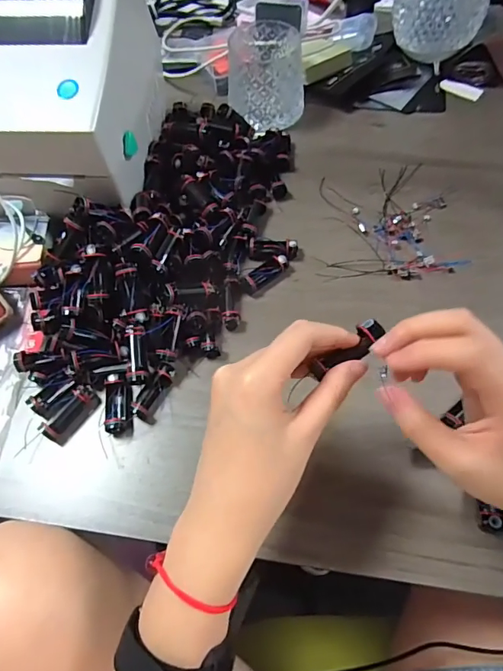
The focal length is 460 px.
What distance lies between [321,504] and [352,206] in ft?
0.963

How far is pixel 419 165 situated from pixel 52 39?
0.373 m

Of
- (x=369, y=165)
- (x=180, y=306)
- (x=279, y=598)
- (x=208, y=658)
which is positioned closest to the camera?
(x=208, y=658)

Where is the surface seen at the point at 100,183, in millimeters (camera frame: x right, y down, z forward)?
(-133, -134, 402)

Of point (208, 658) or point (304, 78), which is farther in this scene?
point (304, 78)

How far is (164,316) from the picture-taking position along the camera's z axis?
39.1 cm

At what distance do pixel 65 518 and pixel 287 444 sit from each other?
0.209 metres

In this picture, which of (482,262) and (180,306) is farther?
(482,262)

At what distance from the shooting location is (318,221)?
1.517ft

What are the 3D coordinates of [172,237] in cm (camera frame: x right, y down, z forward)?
(-6.9, -8.6, 40.0)

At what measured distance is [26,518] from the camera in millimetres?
345

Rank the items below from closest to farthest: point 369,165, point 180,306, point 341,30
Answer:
point 180,306
point 369,165
point 341,30

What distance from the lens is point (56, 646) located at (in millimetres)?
269

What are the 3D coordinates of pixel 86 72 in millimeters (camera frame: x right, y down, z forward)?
(-135, -215, 373)

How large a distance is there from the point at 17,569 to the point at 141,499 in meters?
0.093

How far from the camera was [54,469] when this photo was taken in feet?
1.194

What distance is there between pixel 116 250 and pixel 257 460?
0.237m

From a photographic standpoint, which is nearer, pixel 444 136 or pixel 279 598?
pixel 444 136

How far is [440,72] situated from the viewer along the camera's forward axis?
1.843ft

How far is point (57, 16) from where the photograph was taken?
1.243 ft

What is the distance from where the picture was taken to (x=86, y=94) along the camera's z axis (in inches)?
14.48

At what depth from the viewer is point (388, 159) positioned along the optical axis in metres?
0.503

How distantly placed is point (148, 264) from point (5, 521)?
0.225 meters
